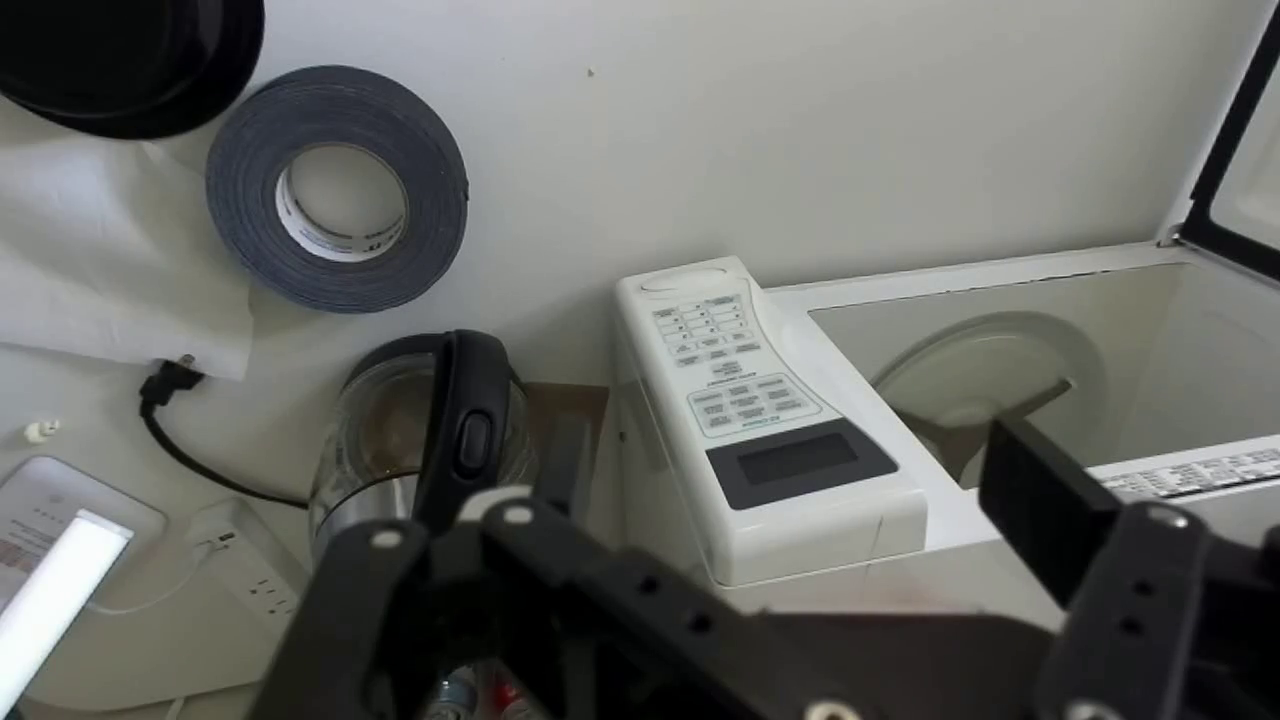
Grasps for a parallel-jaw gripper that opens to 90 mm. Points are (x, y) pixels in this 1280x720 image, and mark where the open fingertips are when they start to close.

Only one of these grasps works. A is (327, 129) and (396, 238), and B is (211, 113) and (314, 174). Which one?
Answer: B

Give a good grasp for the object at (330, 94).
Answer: [[204, 129], [314, 176]]

